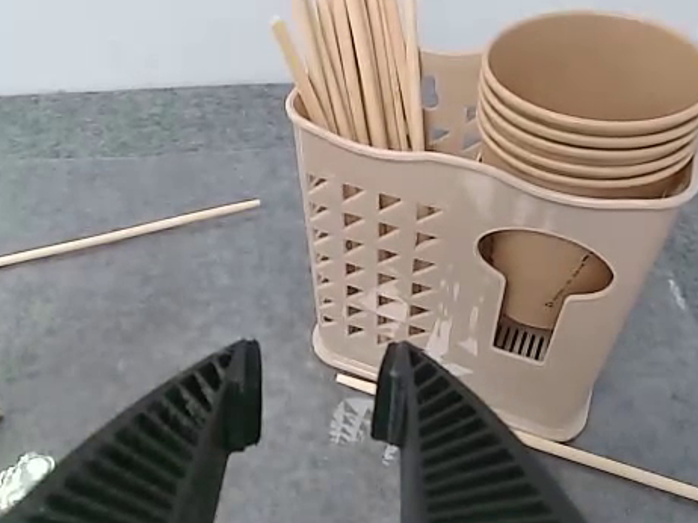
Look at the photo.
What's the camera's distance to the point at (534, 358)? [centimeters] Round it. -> The depth is 30 centimeters.
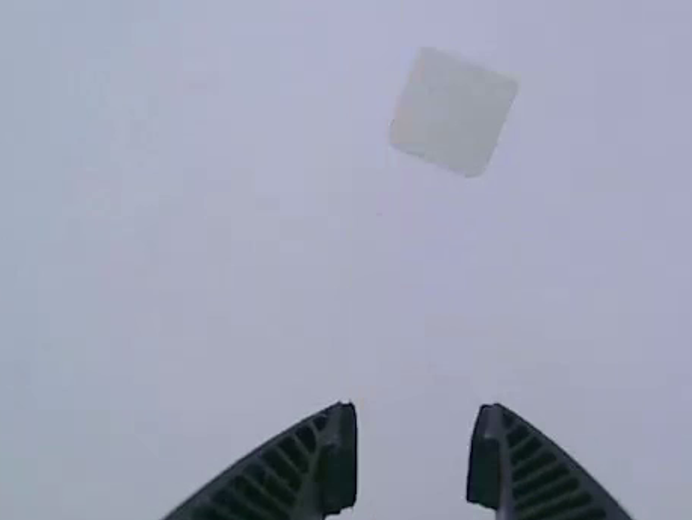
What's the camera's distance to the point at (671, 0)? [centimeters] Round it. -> The depth is 35 centimeters.
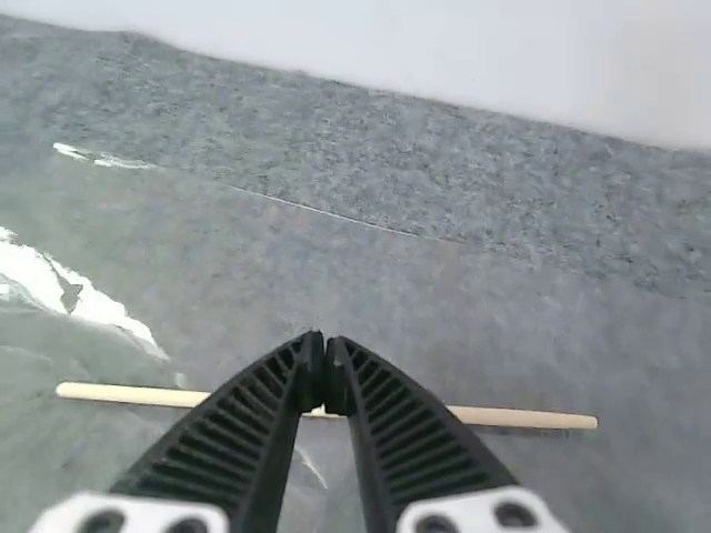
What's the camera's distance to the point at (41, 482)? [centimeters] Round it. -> The depth is 17 centimeters.
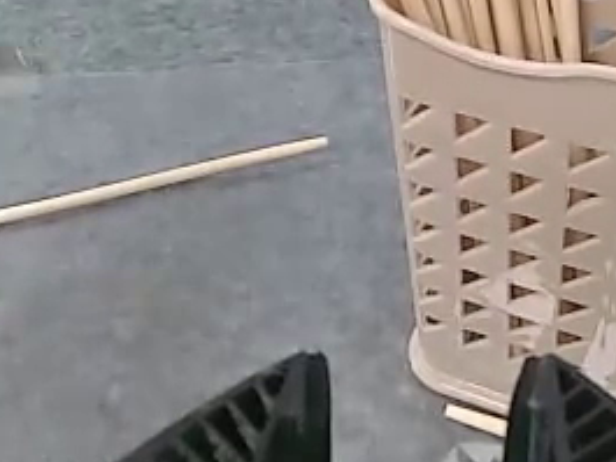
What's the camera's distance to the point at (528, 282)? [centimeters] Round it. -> The depth is 30 centimeters.
